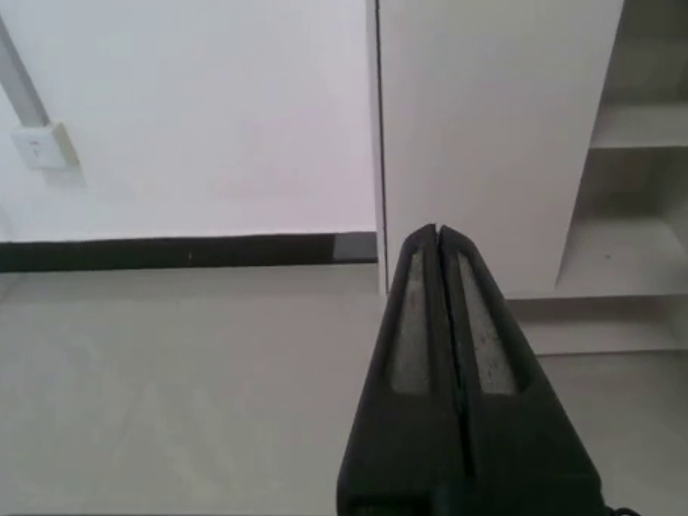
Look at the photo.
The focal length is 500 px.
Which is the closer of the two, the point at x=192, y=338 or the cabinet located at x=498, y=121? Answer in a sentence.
Looking at the point at x=192, y=338 and the cabinet located at x=498, y=121, the camera sits closer to the cabinet located at x=498, y=121.
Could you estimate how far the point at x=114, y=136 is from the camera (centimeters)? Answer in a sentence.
The point at x=114, y=136 lies at roughly 76.0 cm from the camera.
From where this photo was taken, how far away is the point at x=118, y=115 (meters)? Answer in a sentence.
Measured from the camera, the point at x=118, y=115 is 0.743 m away.
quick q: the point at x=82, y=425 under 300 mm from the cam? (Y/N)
N
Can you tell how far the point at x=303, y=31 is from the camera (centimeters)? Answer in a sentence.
The point at x=303, y=31 appears at a camera distance of 66.2 cm.
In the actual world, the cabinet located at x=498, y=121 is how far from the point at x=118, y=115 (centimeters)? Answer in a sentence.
Measured in 3D, the distance from the cabinet located at x=498, y=121 to the point at x=118, y=115 is 54.4 cm.
